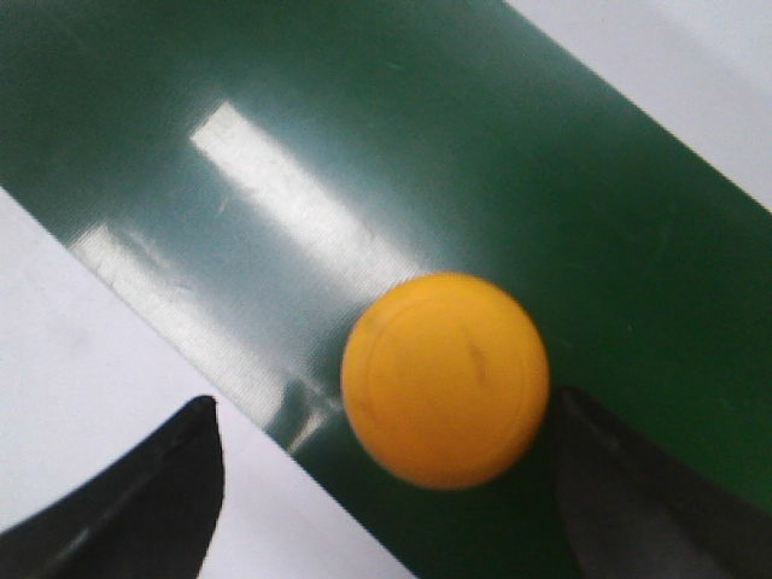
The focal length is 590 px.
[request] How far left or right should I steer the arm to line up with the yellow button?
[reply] 0.4 inches to the right
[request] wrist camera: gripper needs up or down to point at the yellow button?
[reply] up
